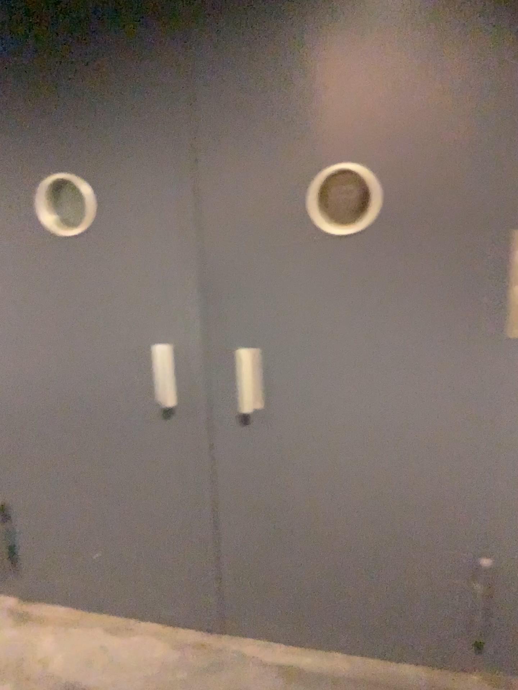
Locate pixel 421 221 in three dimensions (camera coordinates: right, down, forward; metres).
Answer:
(0.46, -0.33, 1.63)

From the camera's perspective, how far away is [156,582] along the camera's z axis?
218 centimetres

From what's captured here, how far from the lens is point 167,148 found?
5.72ft

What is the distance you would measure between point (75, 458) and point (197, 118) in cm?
125

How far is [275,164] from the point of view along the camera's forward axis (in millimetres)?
1678

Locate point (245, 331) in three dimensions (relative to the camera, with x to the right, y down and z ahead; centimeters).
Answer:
(-4, -2, 183)

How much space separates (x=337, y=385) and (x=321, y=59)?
931 mm

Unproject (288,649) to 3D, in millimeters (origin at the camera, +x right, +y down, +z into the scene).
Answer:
(108, 1092, 2035)

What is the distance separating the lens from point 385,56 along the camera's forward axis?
60.2 inches

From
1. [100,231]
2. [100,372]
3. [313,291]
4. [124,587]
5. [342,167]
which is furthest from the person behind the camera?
[124,587]

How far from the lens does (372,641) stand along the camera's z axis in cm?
201

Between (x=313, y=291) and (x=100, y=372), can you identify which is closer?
(x=313, y=291)

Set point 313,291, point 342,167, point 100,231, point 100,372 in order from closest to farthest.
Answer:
point 342,167, point 313,291, point 100,231, point 100,372

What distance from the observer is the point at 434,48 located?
4.93 feet

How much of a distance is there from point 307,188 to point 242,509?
1092 millimetres

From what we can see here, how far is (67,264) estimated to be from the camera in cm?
191

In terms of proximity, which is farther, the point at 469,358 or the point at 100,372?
the point at 100,372

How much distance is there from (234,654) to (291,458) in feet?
2.42

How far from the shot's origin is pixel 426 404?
5.72 feet

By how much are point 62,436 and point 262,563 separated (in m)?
0.84

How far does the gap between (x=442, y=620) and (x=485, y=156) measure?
4.78ft

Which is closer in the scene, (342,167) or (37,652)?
(342,167)

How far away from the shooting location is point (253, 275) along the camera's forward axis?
1780 mm
